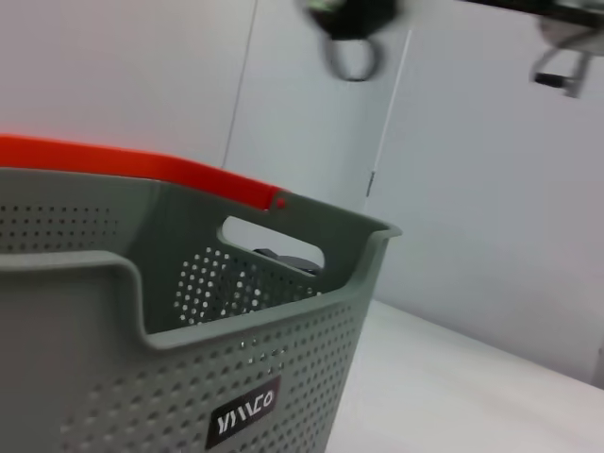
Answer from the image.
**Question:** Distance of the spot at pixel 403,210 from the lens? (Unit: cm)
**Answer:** 92.9 cm

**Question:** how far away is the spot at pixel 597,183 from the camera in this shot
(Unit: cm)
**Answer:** 80.2 cm

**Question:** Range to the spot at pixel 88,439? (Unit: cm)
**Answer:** 21.4 cm

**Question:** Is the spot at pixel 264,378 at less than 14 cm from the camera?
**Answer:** no

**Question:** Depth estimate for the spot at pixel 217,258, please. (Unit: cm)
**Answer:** 53.0 cm

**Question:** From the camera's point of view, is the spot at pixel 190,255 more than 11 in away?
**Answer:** yes

